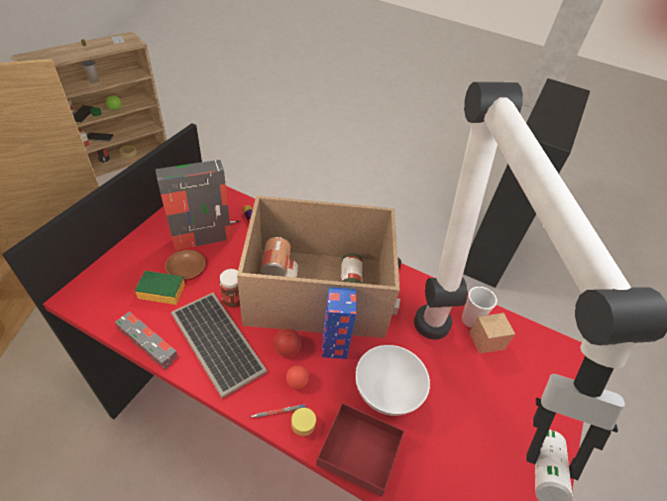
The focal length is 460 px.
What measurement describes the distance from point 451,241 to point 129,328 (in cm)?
85.5

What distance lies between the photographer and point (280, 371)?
3.959 ft

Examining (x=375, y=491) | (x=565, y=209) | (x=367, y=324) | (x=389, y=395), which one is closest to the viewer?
(x=565, y=209)

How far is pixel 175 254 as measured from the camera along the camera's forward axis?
1419mm

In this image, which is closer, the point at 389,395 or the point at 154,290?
the point at 389,395

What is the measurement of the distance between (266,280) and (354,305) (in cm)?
22.4

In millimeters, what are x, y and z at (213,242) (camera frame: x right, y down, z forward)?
(-385, -25, 1490)

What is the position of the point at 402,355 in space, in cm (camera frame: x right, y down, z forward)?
(18.2, 27.6, 121.8)

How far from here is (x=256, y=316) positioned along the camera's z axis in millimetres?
1256

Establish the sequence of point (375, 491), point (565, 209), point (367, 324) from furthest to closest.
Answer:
point (367, 324), point (375, 491), point (565, 209)

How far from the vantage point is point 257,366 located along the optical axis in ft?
3.910

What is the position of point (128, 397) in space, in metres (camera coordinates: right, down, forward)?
(-0.834, 0.596, 1.870)

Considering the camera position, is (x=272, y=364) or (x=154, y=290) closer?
(x=272, y=364)

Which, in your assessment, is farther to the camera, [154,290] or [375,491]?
[154,290]

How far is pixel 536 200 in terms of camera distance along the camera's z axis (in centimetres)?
79.2

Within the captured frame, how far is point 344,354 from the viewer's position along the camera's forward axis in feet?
4.036

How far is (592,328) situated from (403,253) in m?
1.932

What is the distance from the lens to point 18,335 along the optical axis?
205.6 cm

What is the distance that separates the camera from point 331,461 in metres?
1.061

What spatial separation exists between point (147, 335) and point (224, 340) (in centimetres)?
19.8

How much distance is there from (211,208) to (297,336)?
47.6 centimetres

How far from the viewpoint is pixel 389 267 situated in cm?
128.1

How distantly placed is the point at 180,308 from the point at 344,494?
987mm
